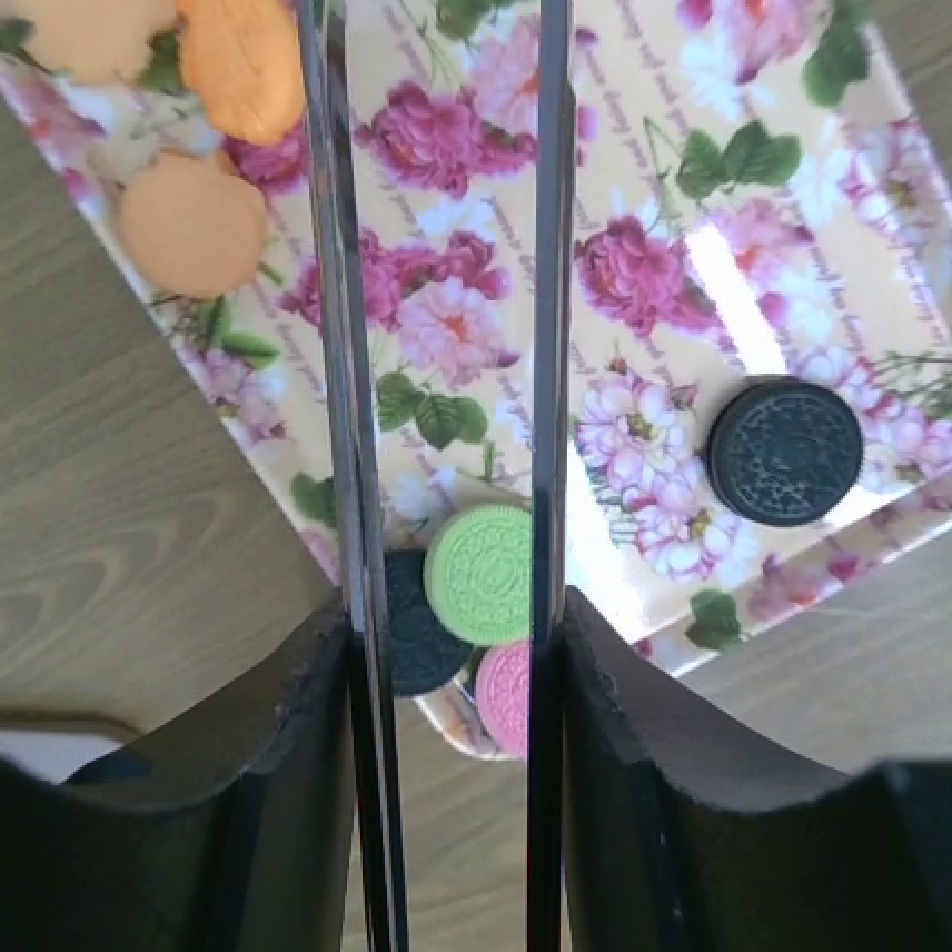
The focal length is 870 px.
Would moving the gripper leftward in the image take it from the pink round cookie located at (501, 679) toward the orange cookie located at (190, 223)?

Yes

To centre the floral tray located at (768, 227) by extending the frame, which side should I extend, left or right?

Right

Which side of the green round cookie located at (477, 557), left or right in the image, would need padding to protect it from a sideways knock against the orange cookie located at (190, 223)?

Left

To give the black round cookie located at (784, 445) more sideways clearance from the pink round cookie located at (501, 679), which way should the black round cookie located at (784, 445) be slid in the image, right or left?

Right

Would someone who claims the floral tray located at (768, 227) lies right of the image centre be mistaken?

No

